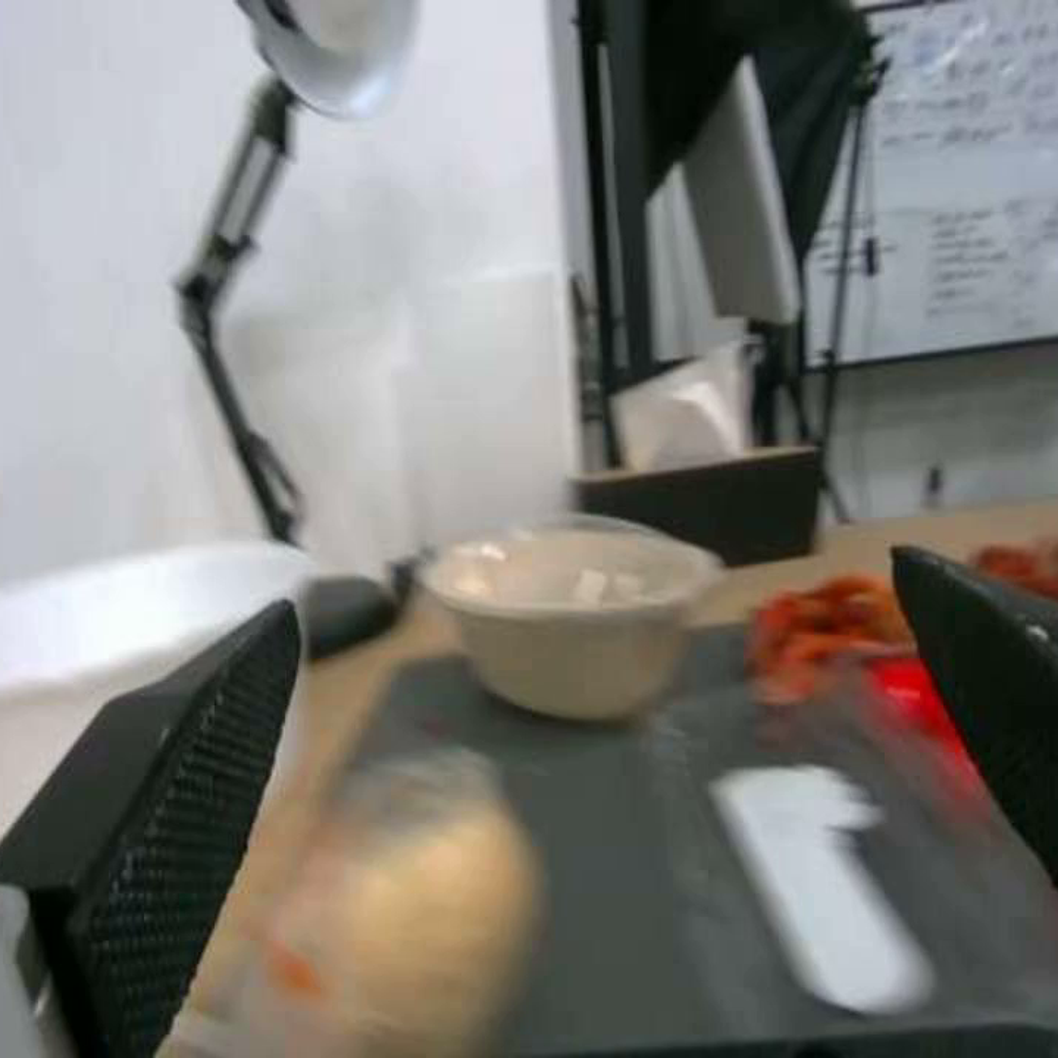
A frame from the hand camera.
Would you mind estimating how wide the bowl is? (Unit: centimetres)
Answer:
13.2
So how far away from us is the knotted bag in this picture? (Unit: centimetres)
Answer:
21.2
distance camera the bowl
(Unit: centimetres)
Answer:
39.1
